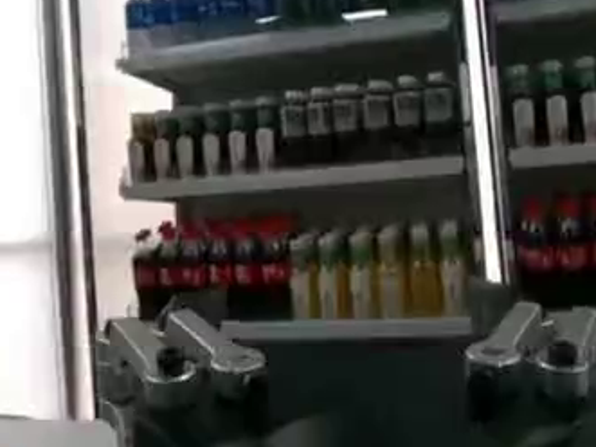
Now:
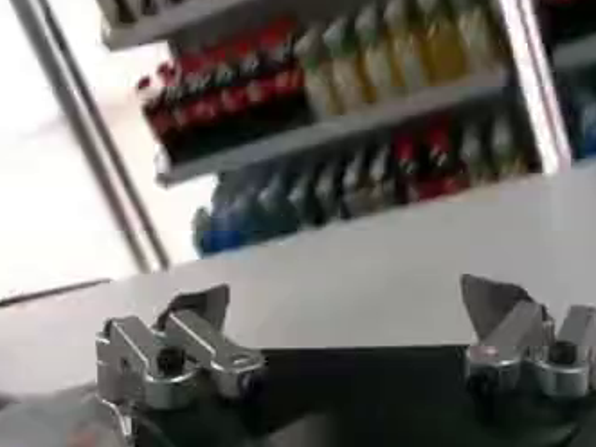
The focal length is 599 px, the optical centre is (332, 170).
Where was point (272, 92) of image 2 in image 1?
[258, 278]
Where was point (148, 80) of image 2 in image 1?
[148, 233]
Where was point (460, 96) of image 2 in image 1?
[428, 333]
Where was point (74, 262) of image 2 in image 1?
[2, 390]
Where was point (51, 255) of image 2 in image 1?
out of view
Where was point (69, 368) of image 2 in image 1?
out of view
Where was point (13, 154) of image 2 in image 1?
out of view
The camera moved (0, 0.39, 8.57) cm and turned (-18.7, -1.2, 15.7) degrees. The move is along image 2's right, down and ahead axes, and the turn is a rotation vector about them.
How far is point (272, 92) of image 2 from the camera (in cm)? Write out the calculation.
In image 1: (258, 278)
Lens distortion: small
Without the rotation = (258, 278) rotated by (18.7, 1.2, -15.7) degrees = (276, 97)
Parallax in y = 97 − 92 = 5 px, too small to triangulate
Depth by eye ≈ 140.7 cm
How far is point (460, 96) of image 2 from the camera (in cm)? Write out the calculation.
In image 1: (428, 333)
Lens distortion: small
Without the rotation = (428, 333) rotated by (18.7, 1.2, -15.7) degrees = (451, 103)
Parallax in x = 451 − 460 = -9 px, too small to triangulate
Depth by eye ≈ 128.7 cm
